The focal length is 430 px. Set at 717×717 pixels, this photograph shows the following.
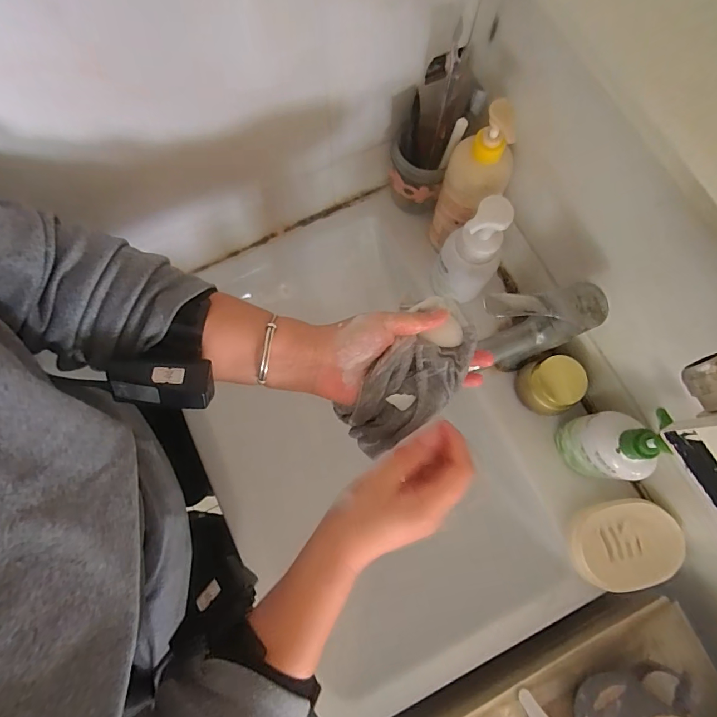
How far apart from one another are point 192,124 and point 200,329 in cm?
20.5

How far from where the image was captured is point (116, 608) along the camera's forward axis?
234 millimetres

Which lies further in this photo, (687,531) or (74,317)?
(687,531)

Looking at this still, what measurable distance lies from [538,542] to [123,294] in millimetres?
522

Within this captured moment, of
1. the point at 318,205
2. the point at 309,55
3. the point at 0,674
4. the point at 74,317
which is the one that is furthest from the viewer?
the point at 318,205

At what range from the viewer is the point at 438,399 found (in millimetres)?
364

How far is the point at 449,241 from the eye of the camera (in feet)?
1.639

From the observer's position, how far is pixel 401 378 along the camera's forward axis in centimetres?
36.5

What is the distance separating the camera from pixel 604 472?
453mm

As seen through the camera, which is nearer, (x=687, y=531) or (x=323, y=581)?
(x=323, y=581)

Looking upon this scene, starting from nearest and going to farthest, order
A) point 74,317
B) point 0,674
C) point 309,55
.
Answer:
point 0,674 < point 74,317 < point 309,55

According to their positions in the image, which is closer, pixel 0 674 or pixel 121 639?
pixel 0 674

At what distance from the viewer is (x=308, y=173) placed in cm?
51.5

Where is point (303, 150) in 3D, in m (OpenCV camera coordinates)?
(-0.061, -0.230, 0.475)

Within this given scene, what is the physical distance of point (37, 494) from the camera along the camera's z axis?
217mm

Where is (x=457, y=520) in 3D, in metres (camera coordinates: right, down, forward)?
(0.134, 0.220, 0.584)

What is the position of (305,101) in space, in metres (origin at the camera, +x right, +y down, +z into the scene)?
(-0.054, -0.260, 0.435)

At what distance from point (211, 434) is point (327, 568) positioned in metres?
0.290

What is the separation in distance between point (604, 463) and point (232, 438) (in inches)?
16.88

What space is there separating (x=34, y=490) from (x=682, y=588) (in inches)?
25.10

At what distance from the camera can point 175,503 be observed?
0.417 meters

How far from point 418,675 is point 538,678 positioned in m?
0.126

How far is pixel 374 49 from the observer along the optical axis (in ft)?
1.335
